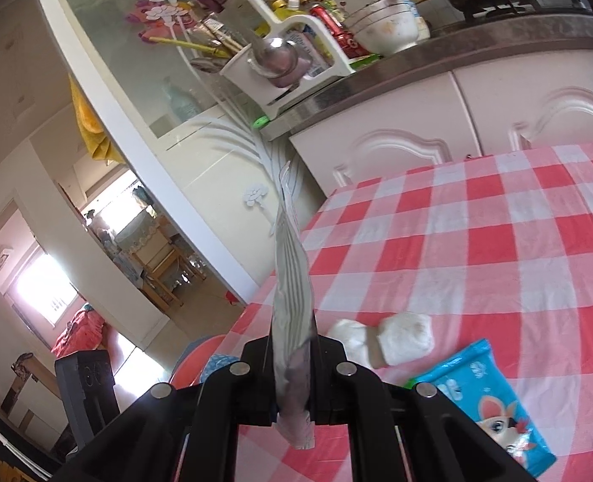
The spot at (x=440, y=284) is less than 88 millimetres from camera, true? Answer yes or no.

No.

depth from camera for the spot at (x=443, y=323)
Roughly is fine. Answer in a sentence.

The spot at (x=443, y=323) lies at roughly 188 millimetres from the camera.

I want the one farther from the camera, the spot at (x=142, y=355) or the spot at (x=442, y=261). Answer in a sentence.

Measured from the camera, the farther of the spot at (x=142, y=355) and the spot at (x=442, y=261) is the spot at (x=142, y=355).

